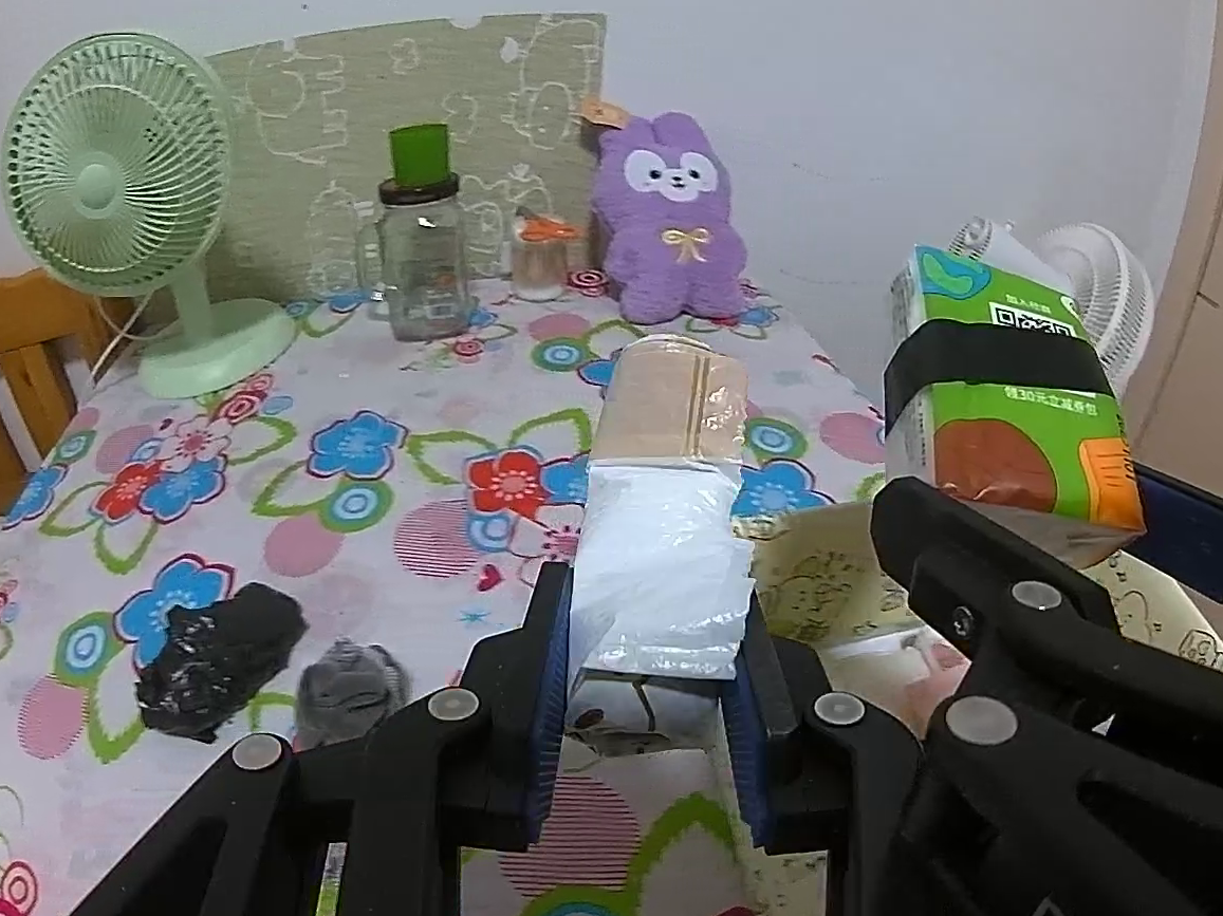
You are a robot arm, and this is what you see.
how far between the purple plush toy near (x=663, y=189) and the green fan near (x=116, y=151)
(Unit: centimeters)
Approximately 46.4 cm
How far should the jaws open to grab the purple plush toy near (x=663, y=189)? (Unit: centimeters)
Approximately 11.6 cm
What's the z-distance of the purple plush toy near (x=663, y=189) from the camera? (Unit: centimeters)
Approximately 57.3 cm
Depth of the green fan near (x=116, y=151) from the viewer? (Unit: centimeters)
Approximately 31.7 cm
